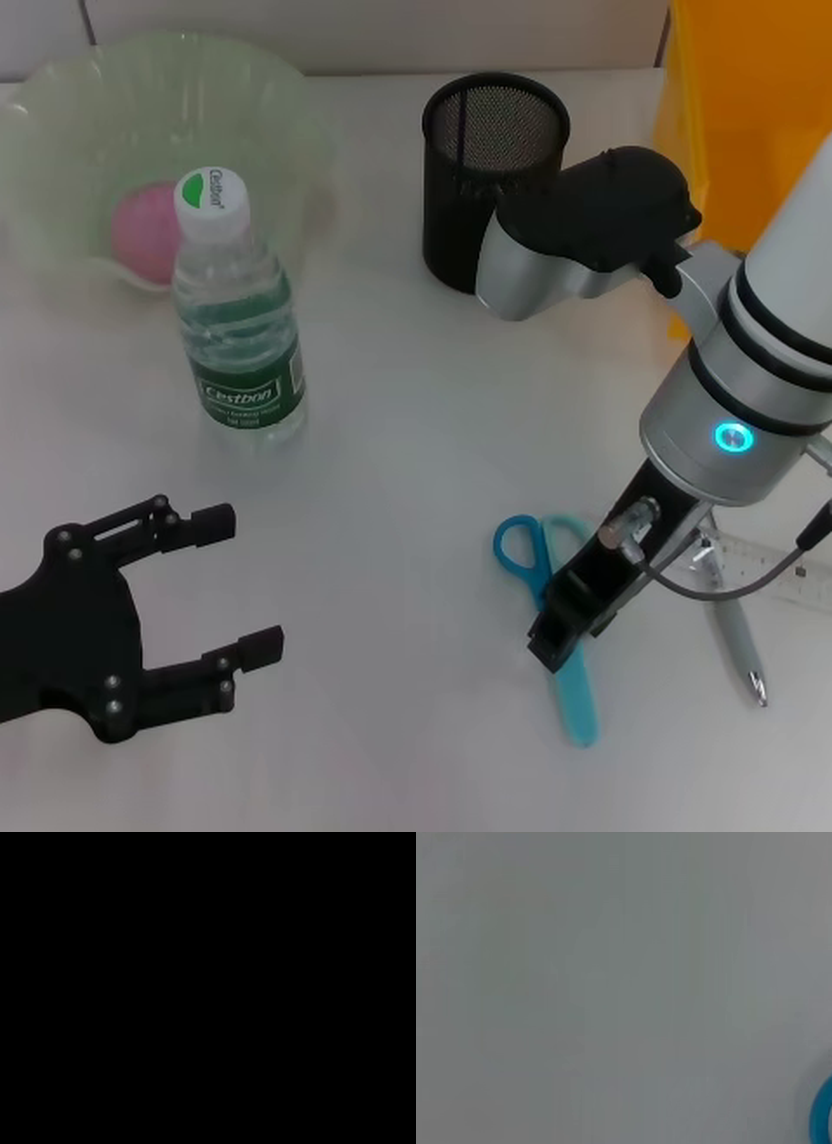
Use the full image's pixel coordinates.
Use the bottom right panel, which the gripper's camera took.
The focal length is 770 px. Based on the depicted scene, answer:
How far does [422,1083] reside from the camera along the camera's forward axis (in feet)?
0.74

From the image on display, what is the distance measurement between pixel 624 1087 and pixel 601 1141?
0.64 inches

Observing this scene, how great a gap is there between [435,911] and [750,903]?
93 millimetres

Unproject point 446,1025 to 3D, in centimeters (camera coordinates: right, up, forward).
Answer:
(-5.2, -1.1, 22.4)

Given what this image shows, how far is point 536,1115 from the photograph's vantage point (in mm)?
215

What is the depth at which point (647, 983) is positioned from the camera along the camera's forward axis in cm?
20.9

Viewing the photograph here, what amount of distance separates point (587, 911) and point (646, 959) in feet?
0.07

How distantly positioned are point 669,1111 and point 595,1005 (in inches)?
1.39

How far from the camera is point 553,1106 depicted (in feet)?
0.70

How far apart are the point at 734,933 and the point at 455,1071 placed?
3.50 inches

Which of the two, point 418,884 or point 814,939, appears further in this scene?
point 418,884

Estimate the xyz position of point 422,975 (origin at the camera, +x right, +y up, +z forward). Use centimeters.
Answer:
(-6.0, 0.4, 22.7)

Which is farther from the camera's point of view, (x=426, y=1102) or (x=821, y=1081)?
(x=426, y=1102)

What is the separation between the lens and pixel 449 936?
0.23 meters

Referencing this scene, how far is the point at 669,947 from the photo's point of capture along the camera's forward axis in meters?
0.21

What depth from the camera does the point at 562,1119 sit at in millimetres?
213

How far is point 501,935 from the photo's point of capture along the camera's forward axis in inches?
8.72

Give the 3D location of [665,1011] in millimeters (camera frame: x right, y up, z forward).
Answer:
(11, -6, 208)

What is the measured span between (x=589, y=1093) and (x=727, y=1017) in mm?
43

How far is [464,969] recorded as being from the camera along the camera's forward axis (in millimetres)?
224
